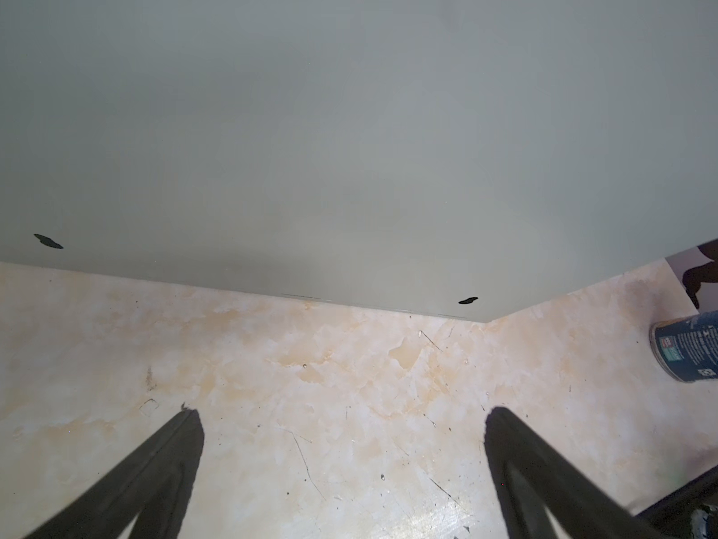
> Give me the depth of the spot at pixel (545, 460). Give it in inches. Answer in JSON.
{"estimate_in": 3.0}
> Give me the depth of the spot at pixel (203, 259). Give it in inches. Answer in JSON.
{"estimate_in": 9.7}
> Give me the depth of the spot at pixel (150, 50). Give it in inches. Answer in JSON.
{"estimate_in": 3.8}
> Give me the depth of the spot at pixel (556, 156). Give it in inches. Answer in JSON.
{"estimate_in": 5.7}
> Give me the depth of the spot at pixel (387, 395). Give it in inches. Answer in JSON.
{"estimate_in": 13.1}
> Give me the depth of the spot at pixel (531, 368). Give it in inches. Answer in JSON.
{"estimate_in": 15.9}
